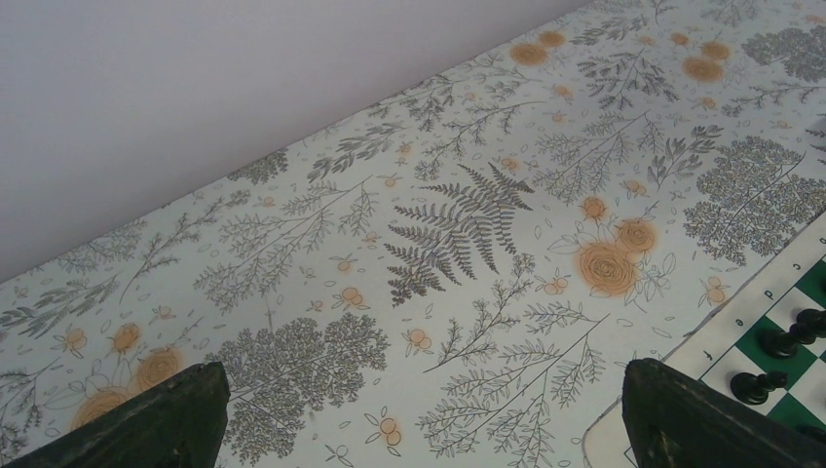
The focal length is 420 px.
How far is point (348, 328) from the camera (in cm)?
30.1
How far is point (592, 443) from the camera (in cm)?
25.5
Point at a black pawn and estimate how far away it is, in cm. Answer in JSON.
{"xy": [749, 385], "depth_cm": 26.2}
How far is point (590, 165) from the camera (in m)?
0.374
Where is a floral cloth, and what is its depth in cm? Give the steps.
Location: (426, 275)
Edge pixels: (108, 233), (794, 233)
Size in the image = 794 - 108 = 686 px
True size ≈ 55.8 cm
Depth = focal length × true size / size in the image = 420 × 55.8 / 686 = 34.2 cm
